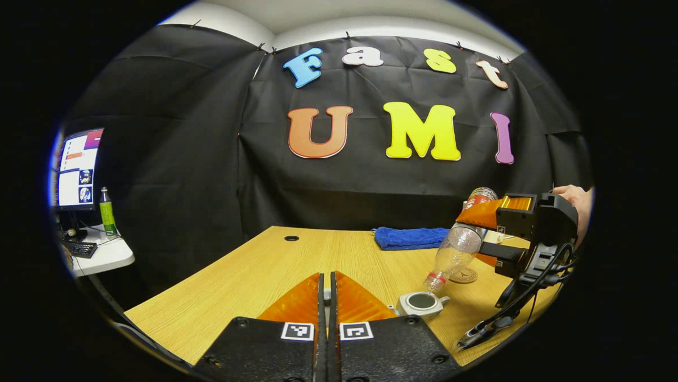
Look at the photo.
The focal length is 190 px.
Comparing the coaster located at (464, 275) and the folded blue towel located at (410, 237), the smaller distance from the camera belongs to the coaster.
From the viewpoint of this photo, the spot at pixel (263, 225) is 84 cm away.
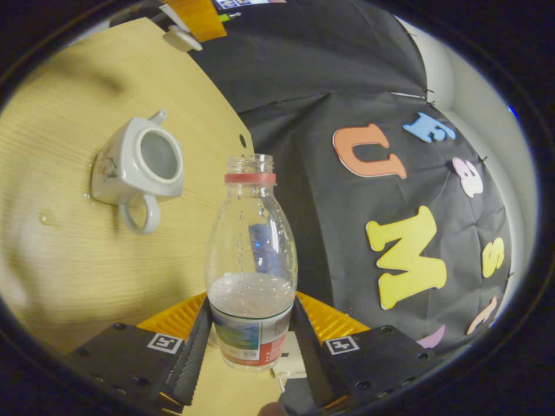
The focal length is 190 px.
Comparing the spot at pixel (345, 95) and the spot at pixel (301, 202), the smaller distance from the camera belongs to the spot at pixel (301, 202).
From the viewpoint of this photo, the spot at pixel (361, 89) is 82 cm away.
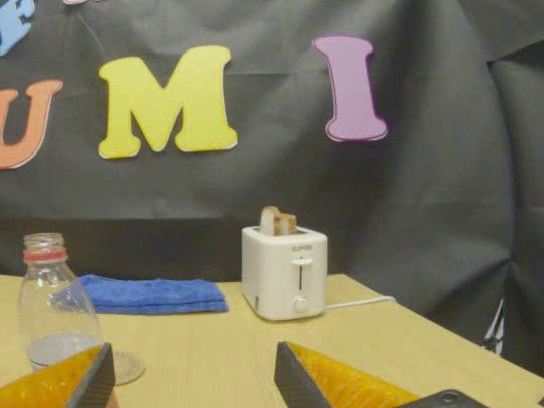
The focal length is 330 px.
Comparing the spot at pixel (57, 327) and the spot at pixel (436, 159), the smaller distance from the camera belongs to the spot at pixel (57, 327).
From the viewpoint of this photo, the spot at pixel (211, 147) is 75 cm away.
